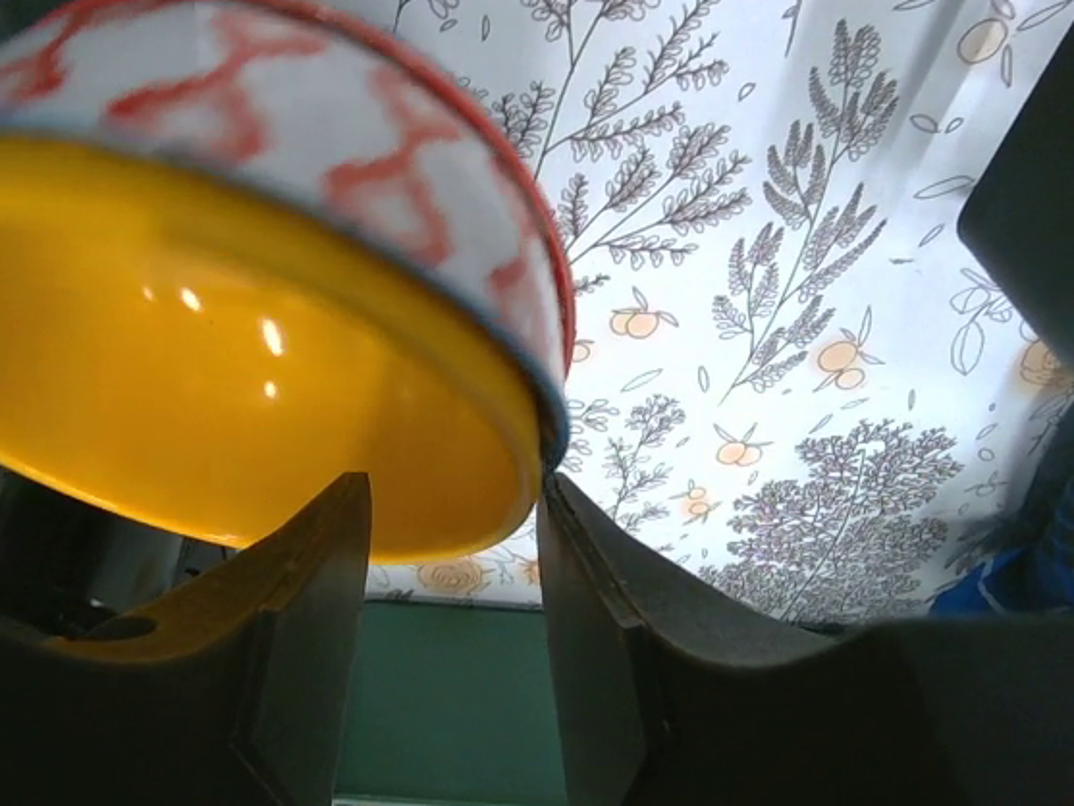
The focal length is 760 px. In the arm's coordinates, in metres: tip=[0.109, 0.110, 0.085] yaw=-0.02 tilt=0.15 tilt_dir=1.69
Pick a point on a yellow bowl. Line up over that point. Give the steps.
Yellow bowl: pixel (151, 336)
Going straight down, the gripper lands at: (452, 447)
Error right in the picture ≈ -0.067 m
Error up in the picture ≈ 0.011 m
Picture right, in the arm's axes = (cos(yaw), sin(yaw)) = (cos(-0.02), sin(-0.02)) = (1.000, -0.020)
Picture up, in the arm's axes = (-sin(yaw), cos(yaw)) = (0.020, 1.000)
Move = error right * picture right + error up * picture up = -0.067 * (1.000, -0.020) + 0.011 * (0.020, 1.000) = (-0.067, 0.012) m
New position = tip + move = (0.109, 0.110) + (-0.067, 0.012) = (0.042, 0.122) m
Length of the move = sqrt((-0.067)^2 + 0.012^2) = 0.068 m
Already lined up (within 0.02 m)? 0.068 >= 0.02, so no
